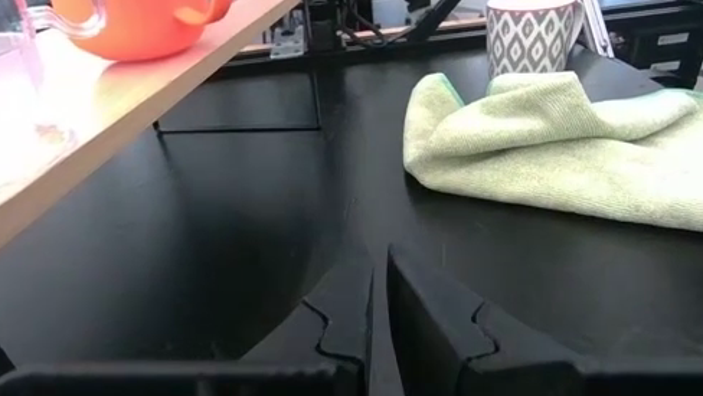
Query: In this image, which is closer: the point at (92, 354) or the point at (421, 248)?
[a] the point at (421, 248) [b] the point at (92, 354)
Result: [b] the point at (92, 354)
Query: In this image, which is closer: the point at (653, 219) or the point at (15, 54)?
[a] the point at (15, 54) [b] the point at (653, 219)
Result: [a] the point at (15, 54)
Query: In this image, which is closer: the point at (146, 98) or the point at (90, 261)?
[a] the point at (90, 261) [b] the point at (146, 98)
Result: [b] the point at (146, 98)
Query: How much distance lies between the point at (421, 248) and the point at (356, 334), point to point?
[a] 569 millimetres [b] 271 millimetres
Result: [b] 271 millimetres
